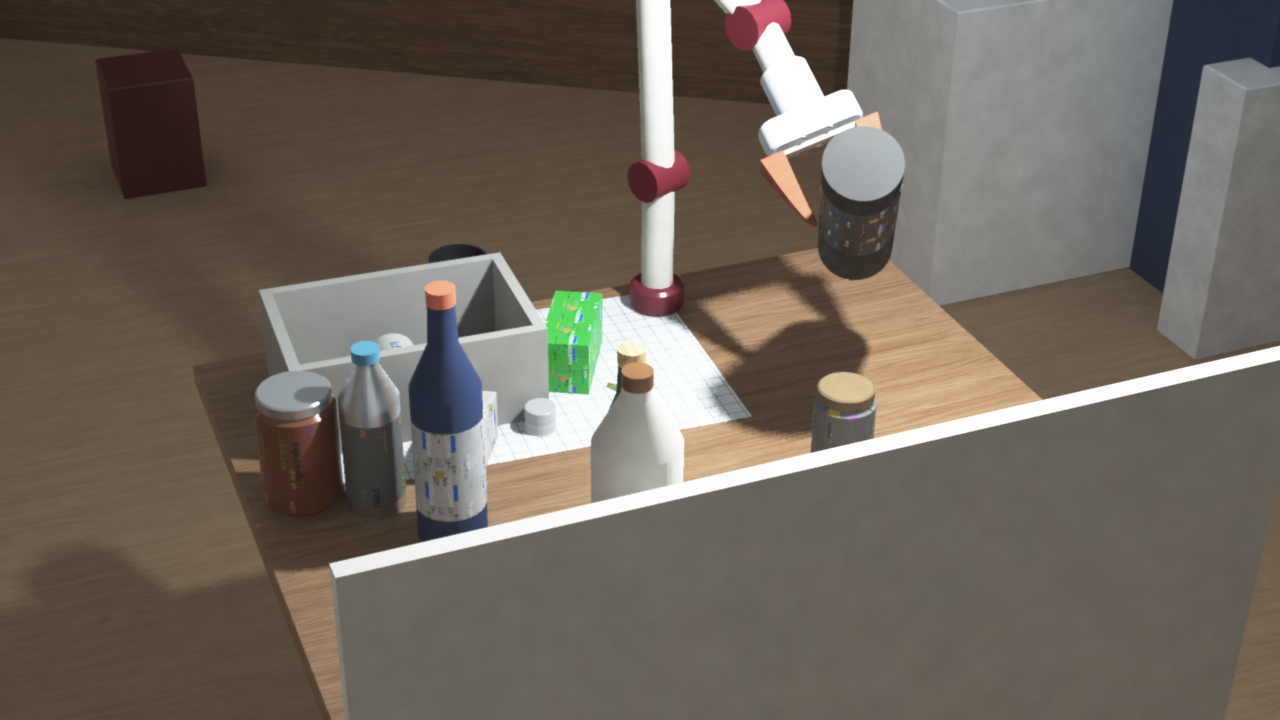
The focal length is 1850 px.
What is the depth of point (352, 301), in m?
2.26
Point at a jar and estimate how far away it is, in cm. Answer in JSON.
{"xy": [298, 443], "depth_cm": 197.9}
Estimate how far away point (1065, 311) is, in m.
4.05
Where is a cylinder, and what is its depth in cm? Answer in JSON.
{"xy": [540, 417], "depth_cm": 216.0}
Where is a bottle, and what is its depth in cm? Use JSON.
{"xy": [447, 427], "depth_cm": 190.1}
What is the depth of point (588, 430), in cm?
218.6
